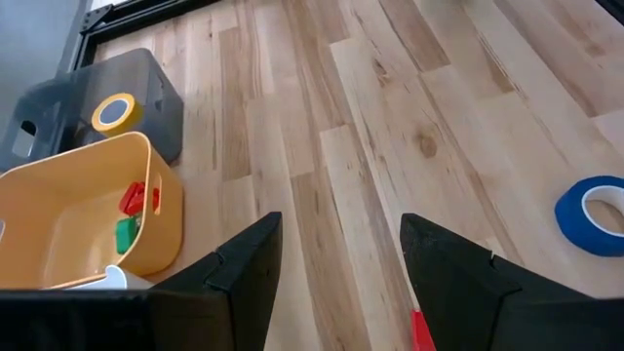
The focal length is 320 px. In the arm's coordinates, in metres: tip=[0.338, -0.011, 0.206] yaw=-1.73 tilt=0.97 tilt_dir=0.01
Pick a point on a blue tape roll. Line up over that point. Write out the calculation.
Blue tape roll: at (599, 240)
Where the gripper would land: (383, 328)
Error right in the picture: about 0.179 m
Error up in the picture: about 0.054 m
Picture right, in the arm's axes = (cos(yaw), sin(yaw)) = (cos(-1.73), sin(-1.73)) = (-0.159, -0.987)
Picture up, in the arm's axes = (-sin(yaw), cos(yaw)) = (0.987, -0.159)
Move = error right * picture right + error up * picture up = 0.179 * (-0.159, -0.987) + 0.054 * (0.987, -0.159) = (0.025, -0.185) m
Goal = tip + move = (0.338, -0.011) + (0.025, -0.185) = (0.363, -0.196) m
Distance to move = sqrt(0.025^2 + (-0.185)^2) = 0.187 m
Lined up before the move (within 0.02 m)? 0.187 >= 0.02, so no
